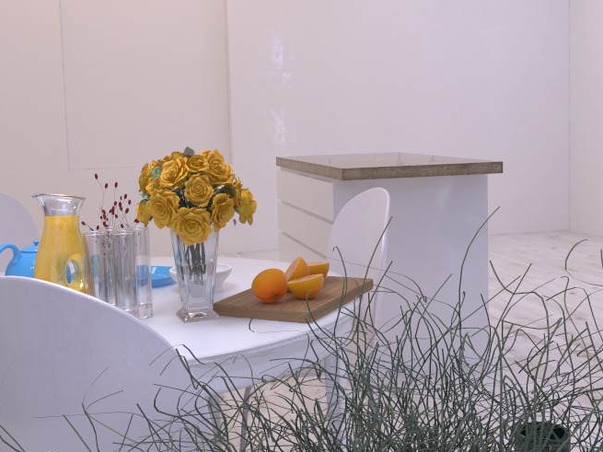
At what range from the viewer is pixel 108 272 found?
5.36 ft

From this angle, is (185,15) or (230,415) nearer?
(230,415)

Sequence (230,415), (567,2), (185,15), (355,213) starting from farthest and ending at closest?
(567,2) → (185,15) → (230,415) → (355,213)

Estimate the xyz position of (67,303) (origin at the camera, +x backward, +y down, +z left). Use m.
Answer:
(-0.98, 0.09, 0.28)

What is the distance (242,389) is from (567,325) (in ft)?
5.61

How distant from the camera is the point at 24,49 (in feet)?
19.3

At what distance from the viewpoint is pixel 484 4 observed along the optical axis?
6.70 m

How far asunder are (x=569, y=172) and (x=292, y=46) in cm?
269

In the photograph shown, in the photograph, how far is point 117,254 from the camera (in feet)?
5.27

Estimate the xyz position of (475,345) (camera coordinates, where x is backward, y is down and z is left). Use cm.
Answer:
(-336, 49, -72)

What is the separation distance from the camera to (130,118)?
6263mm

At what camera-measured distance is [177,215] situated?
156 centimetres

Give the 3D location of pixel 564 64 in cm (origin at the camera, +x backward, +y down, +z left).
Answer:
(-694, -139, -227)

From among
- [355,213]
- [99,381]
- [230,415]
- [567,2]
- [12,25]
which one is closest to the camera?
[99,381]

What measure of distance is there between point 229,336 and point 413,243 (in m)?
1.82

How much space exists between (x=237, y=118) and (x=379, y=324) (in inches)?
134

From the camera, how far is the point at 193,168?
158cm

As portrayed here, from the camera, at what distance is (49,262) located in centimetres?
161

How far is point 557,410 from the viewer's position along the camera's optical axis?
9.32 ft

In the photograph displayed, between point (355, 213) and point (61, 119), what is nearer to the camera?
point (355, 213)

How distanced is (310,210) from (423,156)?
2.13ft

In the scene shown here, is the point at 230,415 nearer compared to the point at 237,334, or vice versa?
the point at 237,334

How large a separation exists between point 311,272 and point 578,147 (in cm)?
564
